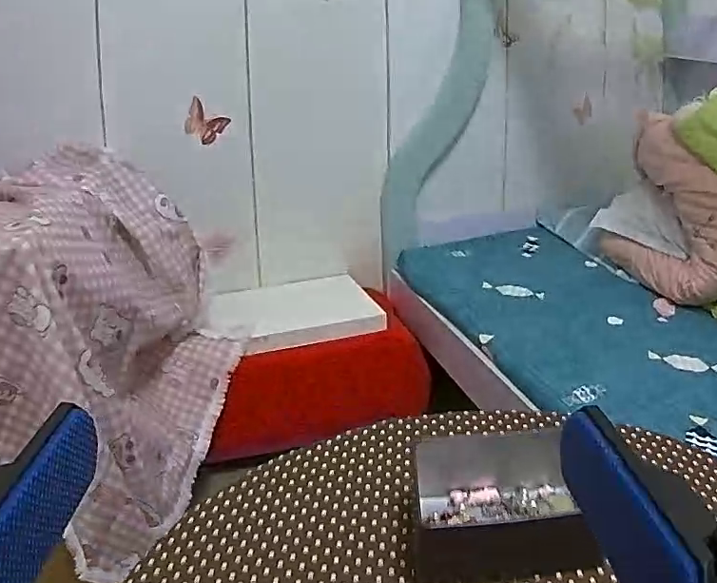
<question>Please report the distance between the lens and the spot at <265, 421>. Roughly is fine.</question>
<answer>1.4 m.</answer>
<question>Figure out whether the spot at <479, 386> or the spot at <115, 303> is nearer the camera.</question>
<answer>The spot at <115, 303>.</answer>
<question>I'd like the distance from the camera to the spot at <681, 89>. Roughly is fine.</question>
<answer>1.8 m.</answer>
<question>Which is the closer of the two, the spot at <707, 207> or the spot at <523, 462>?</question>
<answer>The spot at <523, 462>.</answer>
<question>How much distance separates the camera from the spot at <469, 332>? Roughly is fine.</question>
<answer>1.3 m.</answer>
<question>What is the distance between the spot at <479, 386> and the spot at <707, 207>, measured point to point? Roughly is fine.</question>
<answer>0.7 m.</answer>
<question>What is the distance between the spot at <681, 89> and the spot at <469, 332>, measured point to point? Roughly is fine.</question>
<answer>1.3 m.</answer>
